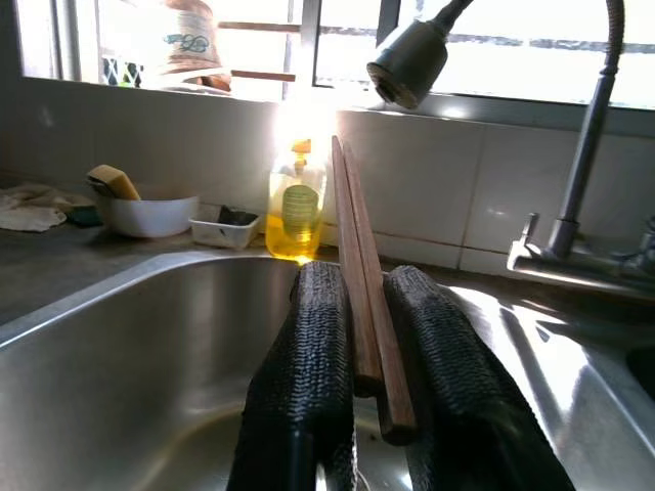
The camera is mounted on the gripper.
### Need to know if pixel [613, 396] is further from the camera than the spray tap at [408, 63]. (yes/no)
yes

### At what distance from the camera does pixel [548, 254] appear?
40.2 centimeters

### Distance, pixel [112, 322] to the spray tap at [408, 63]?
33.5 centimeters

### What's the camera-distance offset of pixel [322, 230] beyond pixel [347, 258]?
46.0 centimeters

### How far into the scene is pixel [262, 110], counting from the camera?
56.1 centimeters

